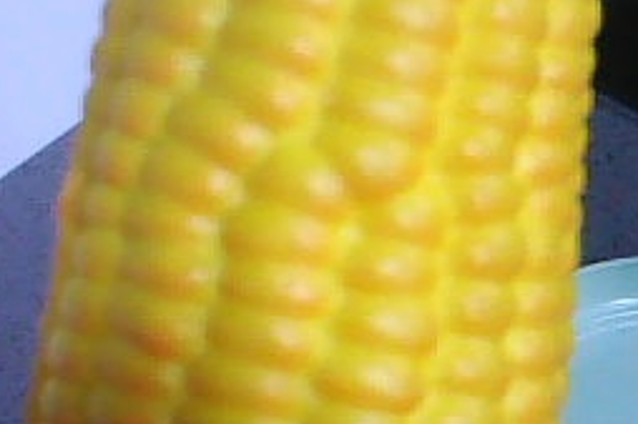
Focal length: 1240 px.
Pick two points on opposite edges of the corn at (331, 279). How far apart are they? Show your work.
True span: about 4.3 cm
Endpoints: (58, 252), (571, 303)
Span in the image = sqrt((571 - 58)^2 + (303 - 252)^2) = 516 px
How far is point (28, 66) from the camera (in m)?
0.632
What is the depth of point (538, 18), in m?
0.098
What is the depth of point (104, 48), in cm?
10.2
